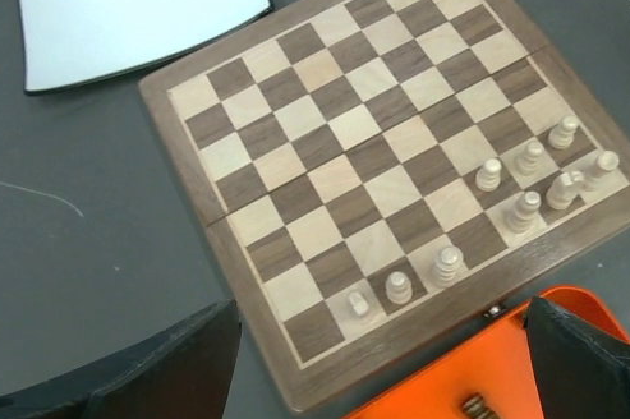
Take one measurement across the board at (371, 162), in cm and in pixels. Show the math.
Actual span ≈ 28.6 cm
Opposite edges: (215, 250), (560, 57)
Apparent span = √((560 − 215)² + (250 − 57)²) = 395 px
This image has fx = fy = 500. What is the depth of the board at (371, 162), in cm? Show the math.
Depth = focal length × actual span / apparent span = 500 × 28.6 / 395 = 36.2 cm
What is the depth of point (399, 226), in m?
0.34
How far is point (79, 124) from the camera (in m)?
0.41
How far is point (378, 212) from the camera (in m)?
0.34
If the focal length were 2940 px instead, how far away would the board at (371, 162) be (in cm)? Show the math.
Depth = focal length × actual span / apparent span = 2940 × 28.6 / 395 = 212.9 cm
